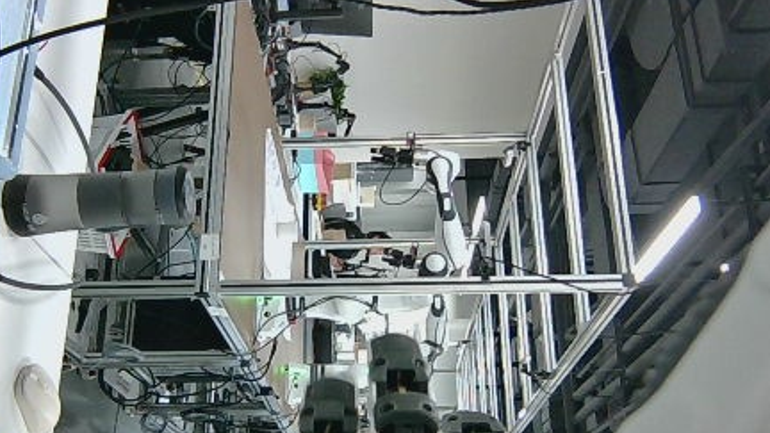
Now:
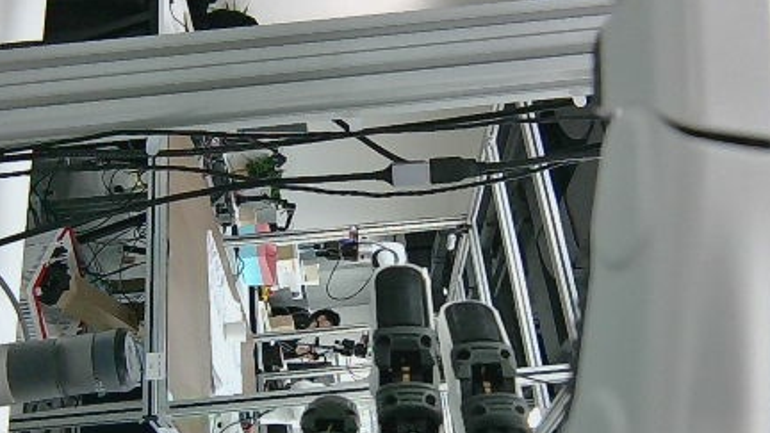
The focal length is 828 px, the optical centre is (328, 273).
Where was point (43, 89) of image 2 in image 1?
out of view
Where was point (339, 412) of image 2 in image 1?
on the gripper
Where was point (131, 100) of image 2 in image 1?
out of view
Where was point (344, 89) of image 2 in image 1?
out of view
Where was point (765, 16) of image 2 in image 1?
out of view
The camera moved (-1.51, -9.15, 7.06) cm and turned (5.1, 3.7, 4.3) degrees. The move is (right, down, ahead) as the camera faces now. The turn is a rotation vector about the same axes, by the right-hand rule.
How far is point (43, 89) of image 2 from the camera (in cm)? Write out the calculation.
Match in image 1: out of view, so can't triangulate
Depth ≈ 51.4 cm
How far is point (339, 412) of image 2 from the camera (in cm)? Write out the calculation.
Match in image 1: it moves with the camera, so can't triangulate
Depth ≈ 24.0 cm
